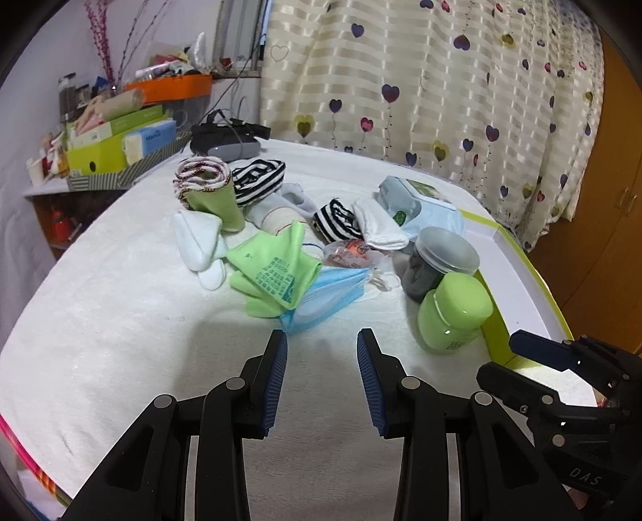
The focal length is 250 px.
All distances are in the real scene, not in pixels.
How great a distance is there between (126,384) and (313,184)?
38.2 centimetres

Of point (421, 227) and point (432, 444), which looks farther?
point (421, 227)

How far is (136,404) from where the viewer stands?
11.9 centimetres

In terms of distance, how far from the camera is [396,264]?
27.4 cm

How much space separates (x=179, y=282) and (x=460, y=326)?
0.246m

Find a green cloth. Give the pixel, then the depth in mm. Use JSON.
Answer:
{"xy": [273, 271], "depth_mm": 175}

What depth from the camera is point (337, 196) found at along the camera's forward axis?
0.383 metres

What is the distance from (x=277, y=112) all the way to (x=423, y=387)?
72.3 centimetres

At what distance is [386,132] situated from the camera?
709 mm

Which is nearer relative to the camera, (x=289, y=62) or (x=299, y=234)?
(x=299, y=234)

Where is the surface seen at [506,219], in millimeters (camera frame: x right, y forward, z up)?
(820, 843, 235)

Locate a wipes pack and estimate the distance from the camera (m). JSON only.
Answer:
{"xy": [420, 209], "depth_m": 0.261}

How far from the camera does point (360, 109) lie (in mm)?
638

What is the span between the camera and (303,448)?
0.126 metres

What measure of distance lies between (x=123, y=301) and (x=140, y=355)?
0.064 metres

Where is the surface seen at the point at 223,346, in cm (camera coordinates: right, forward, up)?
(-7.3, 17.1, -5.6)

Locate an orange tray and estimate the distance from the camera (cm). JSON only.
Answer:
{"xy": [168, 86], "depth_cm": 46.3}

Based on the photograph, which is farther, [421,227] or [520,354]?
[421,227]

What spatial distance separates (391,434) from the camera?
65 millimetres

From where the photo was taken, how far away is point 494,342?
0.194m
